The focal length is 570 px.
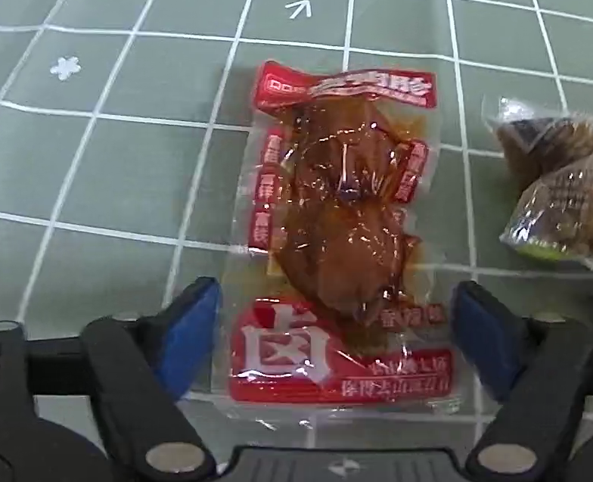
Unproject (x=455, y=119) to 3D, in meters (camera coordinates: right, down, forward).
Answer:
(0.061, -0.046, 0.208)

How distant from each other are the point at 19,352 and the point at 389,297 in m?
0.095

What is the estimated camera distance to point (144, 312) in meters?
0.168

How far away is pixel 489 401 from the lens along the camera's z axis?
0.509 feet

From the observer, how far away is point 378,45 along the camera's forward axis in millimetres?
229

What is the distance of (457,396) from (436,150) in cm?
9.0

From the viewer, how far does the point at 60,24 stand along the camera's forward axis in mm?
234

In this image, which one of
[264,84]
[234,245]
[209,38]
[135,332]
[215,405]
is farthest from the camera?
[209,38]

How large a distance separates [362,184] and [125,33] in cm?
14.2

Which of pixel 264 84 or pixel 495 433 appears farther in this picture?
pixel 264 84

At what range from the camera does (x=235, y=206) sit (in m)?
0.187

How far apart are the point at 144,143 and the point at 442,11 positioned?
150mm

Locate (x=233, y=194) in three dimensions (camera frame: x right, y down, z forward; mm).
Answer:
(-21, -15, 190)

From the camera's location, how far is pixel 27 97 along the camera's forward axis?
0.211m

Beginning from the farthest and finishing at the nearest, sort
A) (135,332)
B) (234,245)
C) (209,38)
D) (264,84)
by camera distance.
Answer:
(209,38), (264,84), (234,245), (135,332)

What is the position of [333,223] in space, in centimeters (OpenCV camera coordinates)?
(1.0, -0.5, 15.3)

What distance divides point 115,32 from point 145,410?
204mm

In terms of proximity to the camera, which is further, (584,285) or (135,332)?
(584,285)

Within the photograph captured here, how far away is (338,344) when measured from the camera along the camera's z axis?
154mm

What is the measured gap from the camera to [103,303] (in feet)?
0.556

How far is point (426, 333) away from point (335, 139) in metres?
0.061

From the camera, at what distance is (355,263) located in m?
0.148
